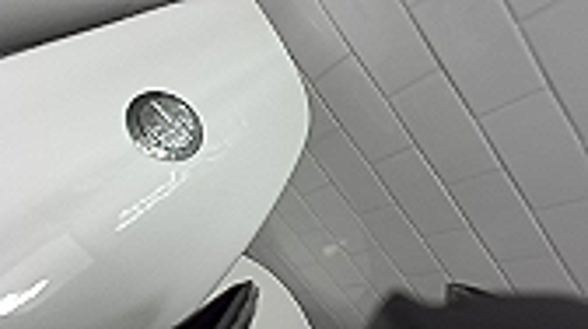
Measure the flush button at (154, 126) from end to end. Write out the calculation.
Real size: about 5.4 cm
Opposite edges: (127, 126), (201, 126)
Size in the image = 201 - 127 = 74 px
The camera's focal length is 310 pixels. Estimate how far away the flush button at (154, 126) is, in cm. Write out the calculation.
Distance from the camera = focal length * real size / size in the image = 310 * 5.4 / 74 = 22.6 cm
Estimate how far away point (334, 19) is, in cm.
38.9
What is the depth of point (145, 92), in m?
0.235
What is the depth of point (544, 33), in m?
0.309
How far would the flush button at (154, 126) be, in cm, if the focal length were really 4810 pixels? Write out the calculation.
Distance from the camera = focal length * real size / size in the image = 4810 * 5.4 / 74 = 351.0 cm
